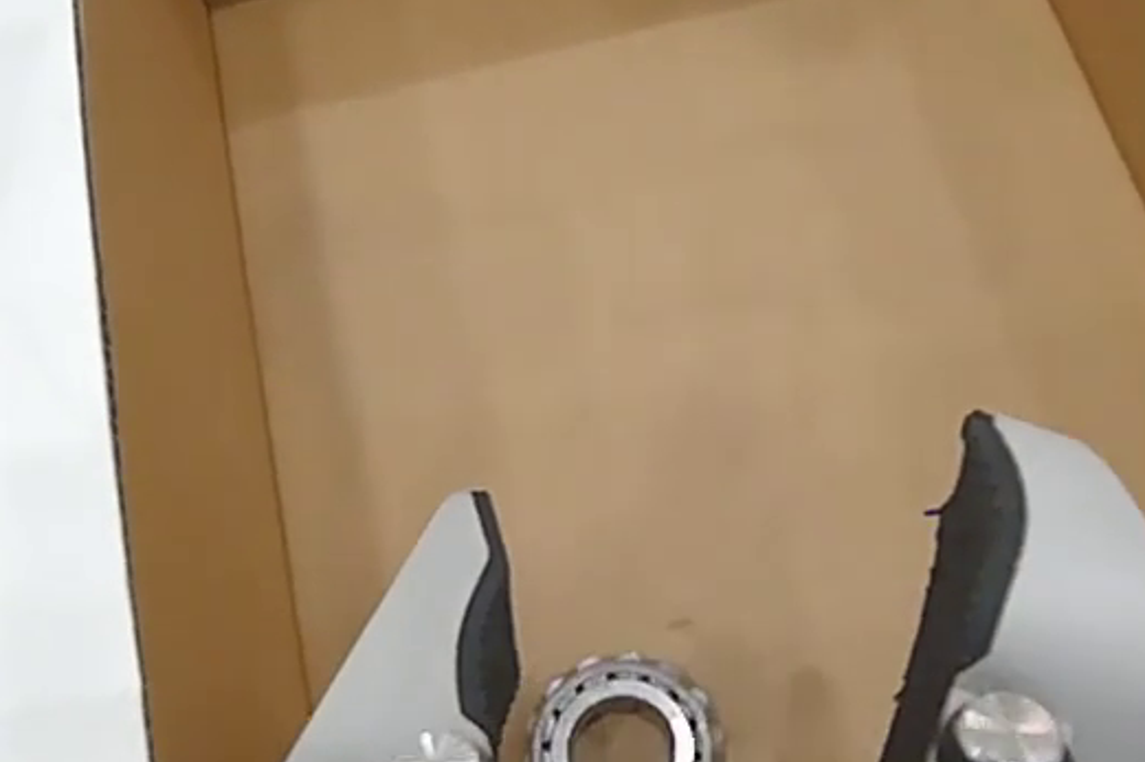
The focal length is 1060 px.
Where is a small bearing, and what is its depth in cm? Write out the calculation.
Pixel: (603, 686)
Endpoints: (528, 755), (721, 755)
Span in pixels = 721 - 528 = 193 px
Actual span ≈ 3.5 cm
Depth = focal length * actual span / span in pixels = 1060 * 3.5 / 193 = 19.2 cm
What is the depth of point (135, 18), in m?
0.204
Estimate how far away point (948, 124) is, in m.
0.234
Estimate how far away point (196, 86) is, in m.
0.231
